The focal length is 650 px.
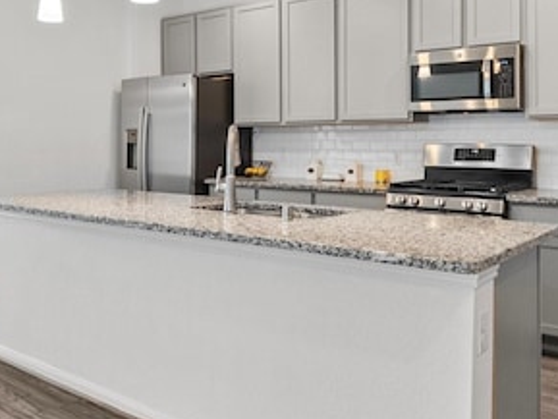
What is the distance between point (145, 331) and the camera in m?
2.76

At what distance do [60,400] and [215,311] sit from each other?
3.44 ft

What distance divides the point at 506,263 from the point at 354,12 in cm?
296

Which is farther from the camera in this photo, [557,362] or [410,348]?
[557,362]

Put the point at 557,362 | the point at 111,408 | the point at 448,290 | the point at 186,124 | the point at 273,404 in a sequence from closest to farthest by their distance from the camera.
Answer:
the point at 448,290 < the point at 273,404 < the point at 111,408 < the point at 557,362 < the point at 186,124

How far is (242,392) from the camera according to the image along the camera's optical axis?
7.97ft

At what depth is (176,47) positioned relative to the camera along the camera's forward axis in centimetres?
566

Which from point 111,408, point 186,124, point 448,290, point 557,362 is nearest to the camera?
point 448,290

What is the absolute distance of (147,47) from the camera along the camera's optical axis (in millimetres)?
5720

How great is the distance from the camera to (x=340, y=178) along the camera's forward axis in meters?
5.06

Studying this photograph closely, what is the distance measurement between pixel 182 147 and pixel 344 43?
4.83 feet

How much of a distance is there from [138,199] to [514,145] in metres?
2.45

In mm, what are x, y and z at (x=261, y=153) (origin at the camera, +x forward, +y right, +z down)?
(5562, -154, -493)

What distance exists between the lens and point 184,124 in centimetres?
499

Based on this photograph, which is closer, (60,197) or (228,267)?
(228,267)

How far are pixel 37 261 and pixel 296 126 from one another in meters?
2.53

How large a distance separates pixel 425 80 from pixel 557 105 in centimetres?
83

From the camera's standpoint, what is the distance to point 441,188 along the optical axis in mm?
3935

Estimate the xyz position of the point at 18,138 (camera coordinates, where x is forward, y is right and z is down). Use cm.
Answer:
(486, -199, -55)

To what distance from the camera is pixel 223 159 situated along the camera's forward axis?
17.1 ft

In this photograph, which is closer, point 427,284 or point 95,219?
point 427,284

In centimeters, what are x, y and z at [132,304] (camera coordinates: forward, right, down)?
(281, -63, 40)

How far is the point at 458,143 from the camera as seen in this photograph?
444cm
